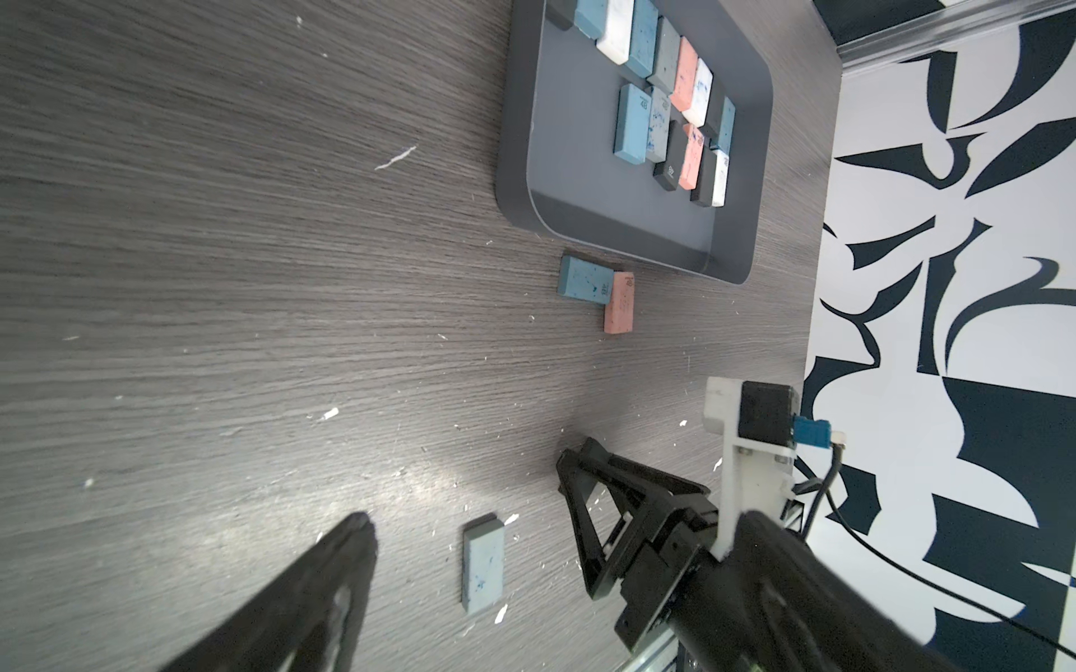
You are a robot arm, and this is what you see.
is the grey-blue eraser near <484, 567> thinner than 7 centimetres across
yes

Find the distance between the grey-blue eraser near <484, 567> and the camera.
Approximately 22.7 centimetres.

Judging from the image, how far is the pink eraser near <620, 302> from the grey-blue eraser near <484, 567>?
Looks like 18.8 centimetres.

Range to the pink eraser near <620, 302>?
Estimated at 28.4 centimetres.

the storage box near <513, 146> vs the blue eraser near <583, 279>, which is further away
The blue eraser is farther.

